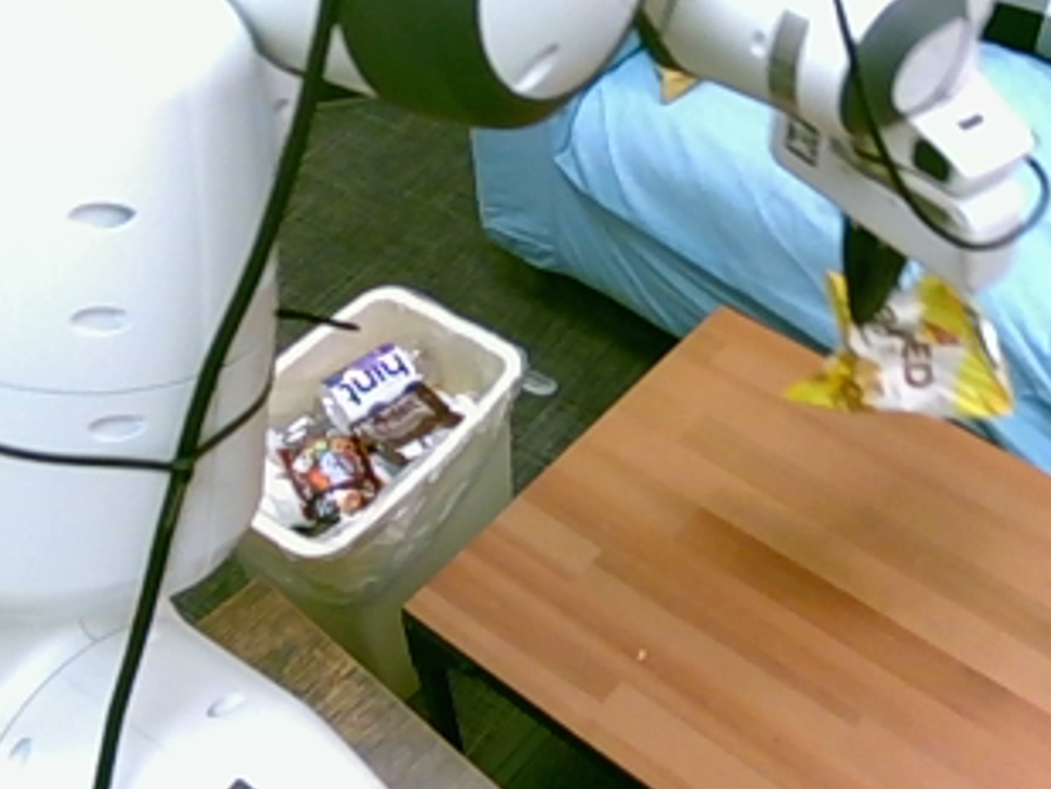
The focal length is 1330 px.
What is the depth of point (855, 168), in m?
0.89
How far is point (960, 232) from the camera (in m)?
0.83
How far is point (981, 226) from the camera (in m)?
0.81
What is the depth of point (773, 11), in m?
0.72
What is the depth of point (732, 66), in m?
0.75
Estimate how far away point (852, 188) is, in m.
0.91
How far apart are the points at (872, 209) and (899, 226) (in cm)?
2.6
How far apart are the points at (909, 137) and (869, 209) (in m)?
0.10
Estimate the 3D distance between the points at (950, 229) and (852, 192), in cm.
9.0
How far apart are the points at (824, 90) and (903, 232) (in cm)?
19.2
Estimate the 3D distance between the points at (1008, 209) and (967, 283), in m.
0.05
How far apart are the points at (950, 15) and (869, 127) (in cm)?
7.2
